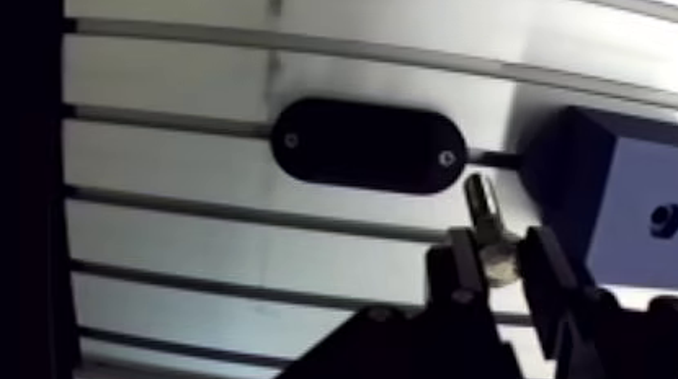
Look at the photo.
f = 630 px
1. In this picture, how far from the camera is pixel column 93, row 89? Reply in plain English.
That's 33.3 centimeters.
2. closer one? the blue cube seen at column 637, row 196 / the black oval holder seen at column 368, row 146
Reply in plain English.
The closer one is the blue cube.
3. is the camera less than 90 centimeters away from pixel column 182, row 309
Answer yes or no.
yes
